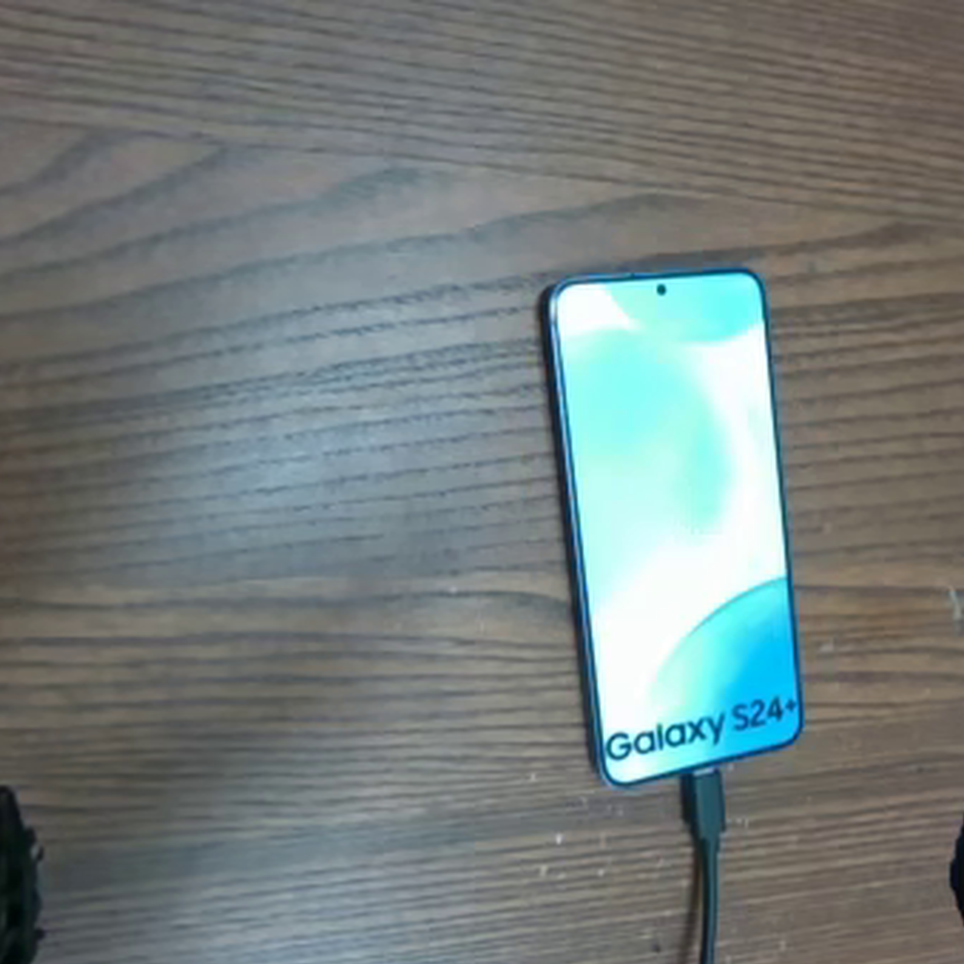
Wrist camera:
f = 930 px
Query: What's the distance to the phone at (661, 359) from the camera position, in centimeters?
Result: 28.2 centimeters.
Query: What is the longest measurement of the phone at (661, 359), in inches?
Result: 6.1 inches.
